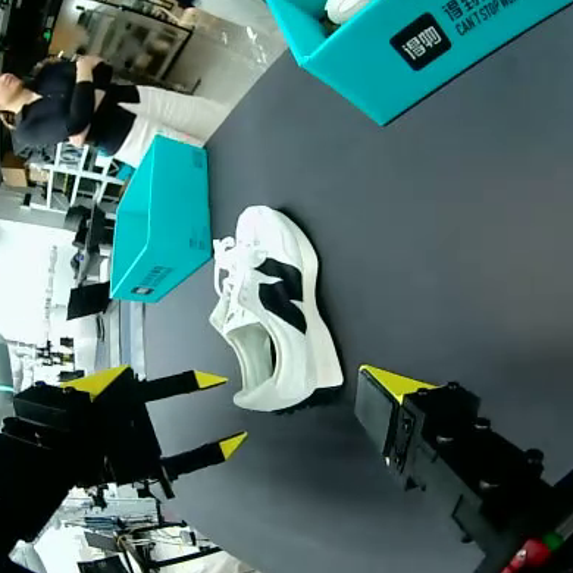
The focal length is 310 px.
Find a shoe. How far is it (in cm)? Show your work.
Pixel: (272, 265)
Edges: (210, 320), (315, 297)
Apparent size = sqrt((315 - 210)**2 + (320 - 297)**2) = 107 px
True size ~ 13.2 cm
Depth = focal length * true size / apparent size = 310 * 13.2 / 107 = 38.2 cm
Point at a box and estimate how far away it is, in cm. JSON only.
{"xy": [163, 221], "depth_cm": 59.6}
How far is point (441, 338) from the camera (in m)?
0.244
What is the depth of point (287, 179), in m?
0.470
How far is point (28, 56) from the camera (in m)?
2.763
